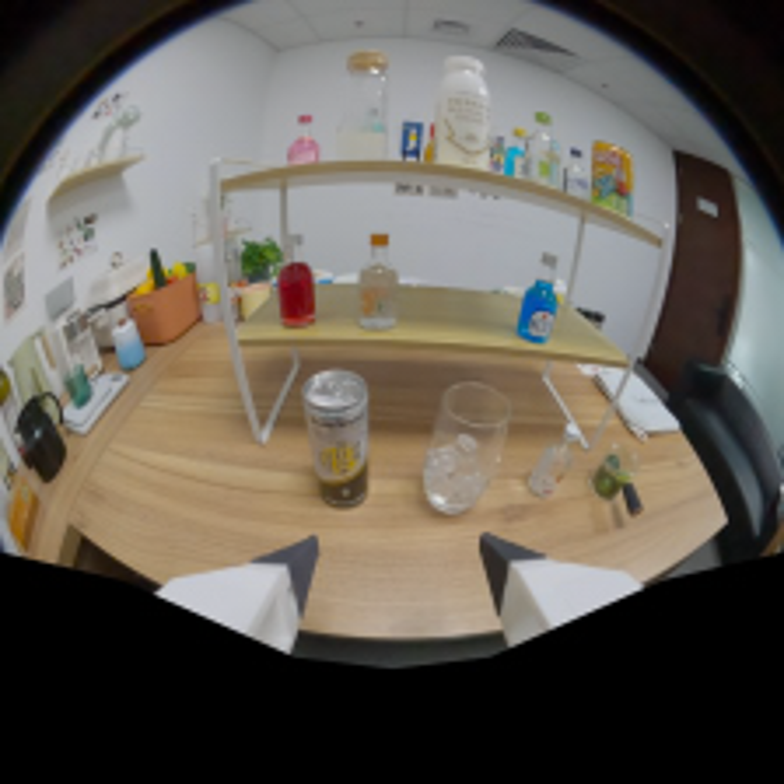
A crop window is centered on the blue bottle at (540, 309). To re-center it on the orange cap at (379, 239), which way should it slide, right or left?
Answer: left
Would 'it's to the left of the yellow-and-dark label at (337, 439)' be a correct hint for locating the blue bottle at (540, 309) in this photo?
Answer: no
